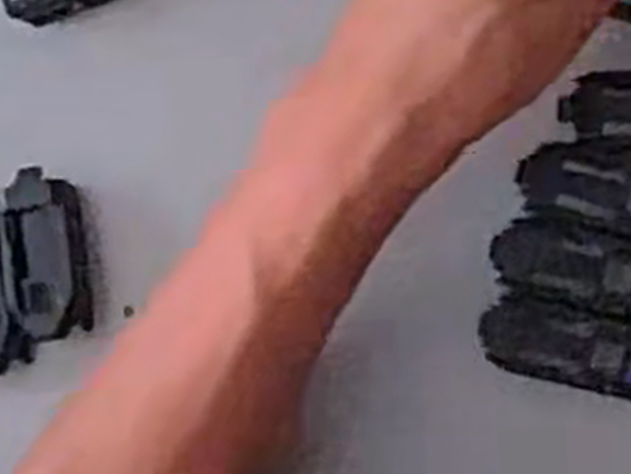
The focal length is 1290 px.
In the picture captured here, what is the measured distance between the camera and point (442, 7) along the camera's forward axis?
0.296m

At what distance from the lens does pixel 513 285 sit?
0.364 m

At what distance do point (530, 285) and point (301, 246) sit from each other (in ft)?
0.280

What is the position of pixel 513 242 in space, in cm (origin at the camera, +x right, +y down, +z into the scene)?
(5.6, 0.2, 36.4)

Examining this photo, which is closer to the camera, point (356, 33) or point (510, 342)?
point (356, 33)

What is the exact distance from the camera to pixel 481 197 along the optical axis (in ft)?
1.324

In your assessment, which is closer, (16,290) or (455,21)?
(455,21)

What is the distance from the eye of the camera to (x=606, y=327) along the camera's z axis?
0.358 metres

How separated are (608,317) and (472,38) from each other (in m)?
0.103

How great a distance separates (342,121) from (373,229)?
2.8cm

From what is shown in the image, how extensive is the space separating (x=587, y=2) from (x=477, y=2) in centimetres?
3.4

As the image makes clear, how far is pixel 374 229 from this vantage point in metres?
0.314

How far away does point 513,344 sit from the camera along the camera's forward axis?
364mm

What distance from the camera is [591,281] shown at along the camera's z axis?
35.9cm

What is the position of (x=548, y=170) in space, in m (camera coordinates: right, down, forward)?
(0.066, -0.019, 0.361)

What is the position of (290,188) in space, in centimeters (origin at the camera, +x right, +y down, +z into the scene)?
(-0.6, -1.2, 31.2)

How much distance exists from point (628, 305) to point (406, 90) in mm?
102

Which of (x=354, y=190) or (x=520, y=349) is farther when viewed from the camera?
(x=520, y=349)

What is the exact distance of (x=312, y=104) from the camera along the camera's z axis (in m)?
0.314

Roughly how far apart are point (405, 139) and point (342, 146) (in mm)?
15

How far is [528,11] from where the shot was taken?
0.299m
